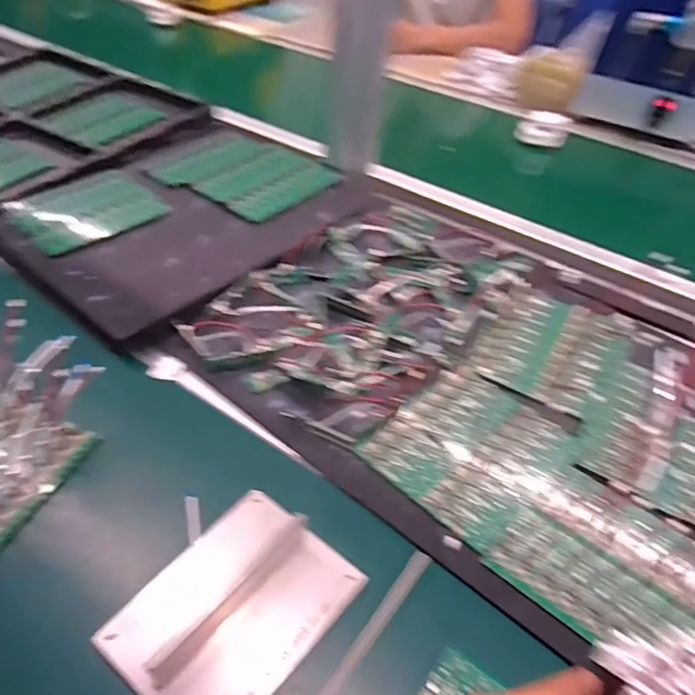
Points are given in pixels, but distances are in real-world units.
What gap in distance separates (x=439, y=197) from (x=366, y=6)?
281 mm

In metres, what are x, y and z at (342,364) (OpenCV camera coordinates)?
(-0.009, 0.025, 0.661)

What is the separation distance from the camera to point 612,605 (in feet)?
1.560

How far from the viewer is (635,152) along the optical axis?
1159 millimetres

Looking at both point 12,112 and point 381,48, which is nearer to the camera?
point 381,48

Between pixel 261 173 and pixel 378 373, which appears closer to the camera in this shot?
pixel 378 373

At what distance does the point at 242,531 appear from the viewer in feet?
1.601

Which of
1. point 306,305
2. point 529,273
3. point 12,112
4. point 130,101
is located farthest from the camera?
point 130,101

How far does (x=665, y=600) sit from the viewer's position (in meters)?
0.489

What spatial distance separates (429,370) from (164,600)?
1.309 feet

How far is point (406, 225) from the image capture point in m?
0.894

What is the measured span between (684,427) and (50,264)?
79.4 cm

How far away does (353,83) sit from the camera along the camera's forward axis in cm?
88.5

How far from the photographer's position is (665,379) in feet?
2.084

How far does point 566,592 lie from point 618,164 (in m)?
0.949

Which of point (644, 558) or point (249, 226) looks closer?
point (644, 558)

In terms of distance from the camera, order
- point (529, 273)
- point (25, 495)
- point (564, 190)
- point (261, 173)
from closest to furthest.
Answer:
point (25, 495) → point (529, 273) → point (261, 173) → point (564, 190)

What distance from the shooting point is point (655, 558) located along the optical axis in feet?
1.715

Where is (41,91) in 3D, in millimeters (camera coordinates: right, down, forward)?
(-594, -484, 1068)

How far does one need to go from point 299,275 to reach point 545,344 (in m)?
0.335

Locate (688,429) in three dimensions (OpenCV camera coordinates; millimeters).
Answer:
(372, 97, 643)

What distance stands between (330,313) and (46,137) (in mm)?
638

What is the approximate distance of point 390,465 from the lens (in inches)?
22.51
